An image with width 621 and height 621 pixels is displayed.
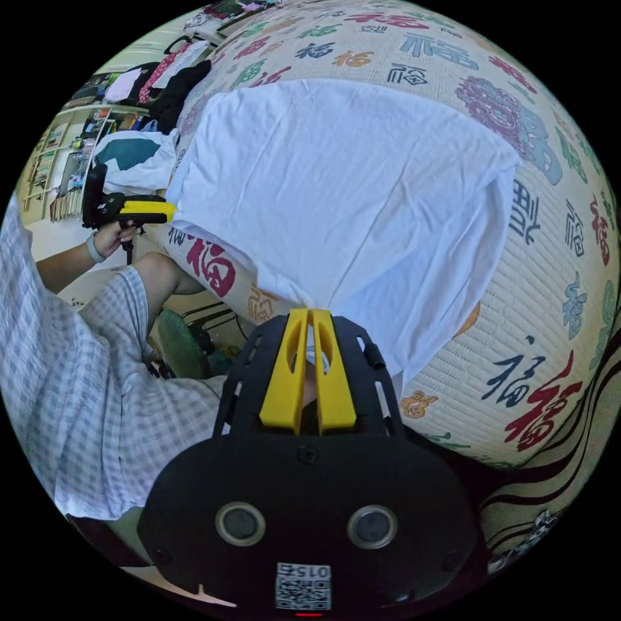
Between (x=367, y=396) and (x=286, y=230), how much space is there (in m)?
0.188

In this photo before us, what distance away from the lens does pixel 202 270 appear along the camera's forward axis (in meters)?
0.303

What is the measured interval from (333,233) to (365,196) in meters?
0.049

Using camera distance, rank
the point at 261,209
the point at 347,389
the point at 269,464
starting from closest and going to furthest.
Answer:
the point at 269,464 → the point at 347,389 → the point at 261,209

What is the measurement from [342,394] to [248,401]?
0.122 feet

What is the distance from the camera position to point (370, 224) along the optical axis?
0.512 feet

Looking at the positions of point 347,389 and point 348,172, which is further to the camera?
point 348,172

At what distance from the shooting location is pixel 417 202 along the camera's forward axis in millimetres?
135

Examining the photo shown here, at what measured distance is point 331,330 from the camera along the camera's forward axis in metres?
0.099

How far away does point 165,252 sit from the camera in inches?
15.33

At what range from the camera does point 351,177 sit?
14.5 centimetres

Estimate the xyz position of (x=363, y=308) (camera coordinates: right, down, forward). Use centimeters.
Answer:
(5.6, -0.7, 18.7)

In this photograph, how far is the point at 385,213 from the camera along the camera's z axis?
0.487ft

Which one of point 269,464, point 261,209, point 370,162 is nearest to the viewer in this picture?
point 269,464

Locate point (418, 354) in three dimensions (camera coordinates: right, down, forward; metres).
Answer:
(0.115, 0.041, 0.169)

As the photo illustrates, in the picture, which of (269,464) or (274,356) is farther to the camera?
(274,356)

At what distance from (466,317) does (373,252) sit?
0.117m

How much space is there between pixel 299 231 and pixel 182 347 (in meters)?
0.451

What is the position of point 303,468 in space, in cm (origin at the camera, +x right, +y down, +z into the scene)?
(-0.2, 4.4, 4.1)

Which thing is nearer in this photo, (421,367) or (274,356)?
(274,356)

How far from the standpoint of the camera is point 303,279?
19.6cm

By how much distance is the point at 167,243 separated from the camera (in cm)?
34.8

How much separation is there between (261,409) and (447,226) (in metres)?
0.204
